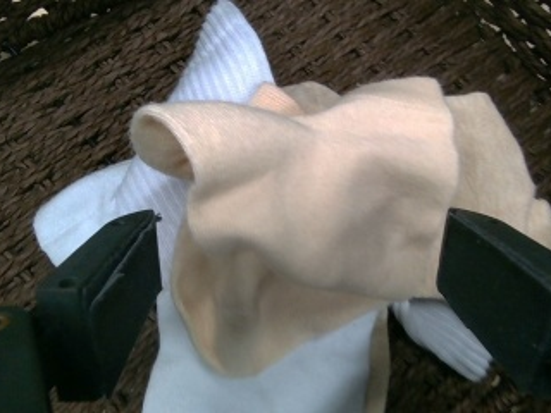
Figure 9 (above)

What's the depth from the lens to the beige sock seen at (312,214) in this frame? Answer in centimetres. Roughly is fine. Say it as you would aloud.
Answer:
ten centimetres
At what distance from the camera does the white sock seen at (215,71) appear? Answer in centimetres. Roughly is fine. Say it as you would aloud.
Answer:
thirteen centimetres
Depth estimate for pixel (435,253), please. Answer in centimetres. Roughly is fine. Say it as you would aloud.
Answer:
twelve centimetres
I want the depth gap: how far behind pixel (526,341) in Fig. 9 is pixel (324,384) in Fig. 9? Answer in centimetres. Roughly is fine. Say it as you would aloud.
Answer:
seven centimetres
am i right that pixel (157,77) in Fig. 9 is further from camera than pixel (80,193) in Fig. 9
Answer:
yes
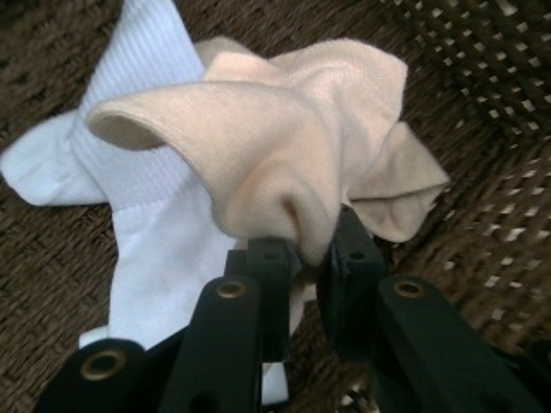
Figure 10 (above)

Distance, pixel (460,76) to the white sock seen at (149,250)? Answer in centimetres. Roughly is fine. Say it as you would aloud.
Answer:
twenty-one centimetres
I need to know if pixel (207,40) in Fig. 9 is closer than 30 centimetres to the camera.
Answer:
yes
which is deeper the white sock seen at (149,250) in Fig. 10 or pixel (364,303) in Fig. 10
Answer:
the white sock seen at (149,250) in Fig. 10
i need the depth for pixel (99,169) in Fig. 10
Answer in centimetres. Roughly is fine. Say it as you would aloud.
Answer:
sixteen centimetres
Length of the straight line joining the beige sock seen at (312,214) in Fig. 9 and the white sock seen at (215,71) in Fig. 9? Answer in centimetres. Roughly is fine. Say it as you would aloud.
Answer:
seven centimetres
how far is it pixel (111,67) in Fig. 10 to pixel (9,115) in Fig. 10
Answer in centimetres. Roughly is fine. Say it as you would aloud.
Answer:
six centimetres
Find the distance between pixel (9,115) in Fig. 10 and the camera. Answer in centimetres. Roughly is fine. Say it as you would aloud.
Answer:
eighteen centimetres
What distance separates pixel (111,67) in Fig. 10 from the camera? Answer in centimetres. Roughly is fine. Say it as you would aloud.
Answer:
sixteen centimetres
